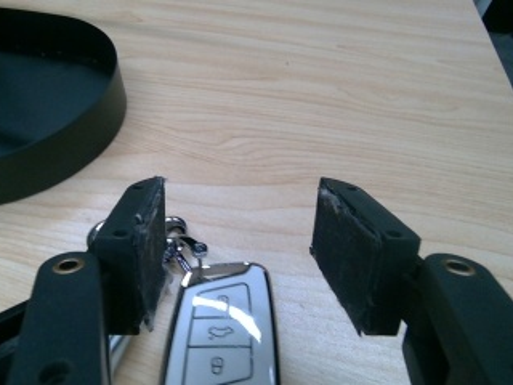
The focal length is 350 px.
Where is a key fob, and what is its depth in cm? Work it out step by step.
Location: (222, 352)
Opposite edges: (172, 324), (273, 324)
Size in the image = 273 - 172 = 101 px
True size ≈ 3.6 cm
Distance = focal length · true size / size in the image = 350 · 3.6 / 101 = 12.5 cm
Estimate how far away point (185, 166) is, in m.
0.195
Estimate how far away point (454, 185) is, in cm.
18.4
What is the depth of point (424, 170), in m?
0.191
